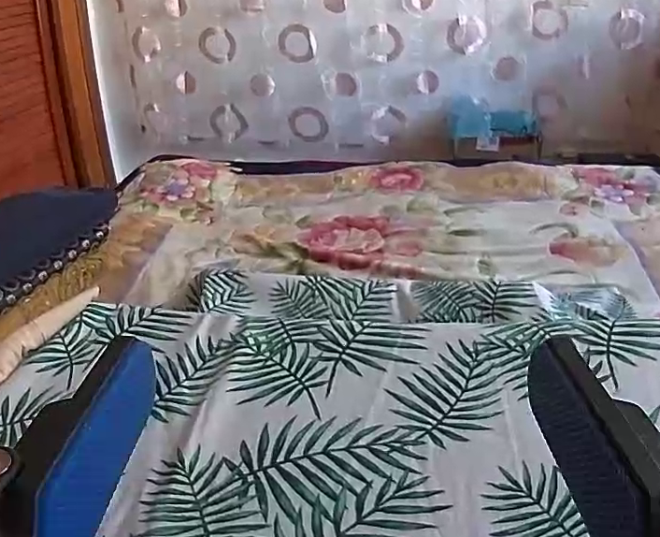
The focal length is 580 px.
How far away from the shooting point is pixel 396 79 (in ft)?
6.482

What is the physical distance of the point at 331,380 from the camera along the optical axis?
1.278ft

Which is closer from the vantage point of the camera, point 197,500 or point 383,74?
point 197,500

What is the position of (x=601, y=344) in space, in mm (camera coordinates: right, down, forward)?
(199, 61, 394)

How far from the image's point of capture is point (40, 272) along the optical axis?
0.419 meters

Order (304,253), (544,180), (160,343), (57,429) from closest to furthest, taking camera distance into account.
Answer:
(57,429) → (160,343) → (304,253) → (544,180)

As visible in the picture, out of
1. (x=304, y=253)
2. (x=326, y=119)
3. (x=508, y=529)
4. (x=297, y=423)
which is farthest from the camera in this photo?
(x=326, y=119)

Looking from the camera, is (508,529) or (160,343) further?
(160,343)

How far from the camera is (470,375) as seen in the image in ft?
1.243

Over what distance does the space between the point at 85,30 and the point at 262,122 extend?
0.812m

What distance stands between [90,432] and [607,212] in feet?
4.164

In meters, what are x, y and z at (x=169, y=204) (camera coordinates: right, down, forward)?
(-0.392, -0.150, 1.375)

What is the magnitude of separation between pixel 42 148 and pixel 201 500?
3.909 feet

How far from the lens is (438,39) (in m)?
1.882

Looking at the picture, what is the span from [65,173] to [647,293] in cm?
132.0

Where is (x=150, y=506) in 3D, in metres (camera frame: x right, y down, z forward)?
(-0.101, 0.137, 0.300)

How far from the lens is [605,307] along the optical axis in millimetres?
860

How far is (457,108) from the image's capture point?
1971mm

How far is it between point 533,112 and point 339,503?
189.4cm

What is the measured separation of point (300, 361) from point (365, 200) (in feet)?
3.240

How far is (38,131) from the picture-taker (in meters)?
1.222

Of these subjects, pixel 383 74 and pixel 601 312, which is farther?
pixel 383 74

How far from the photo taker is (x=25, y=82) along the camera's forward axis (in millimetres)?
1150
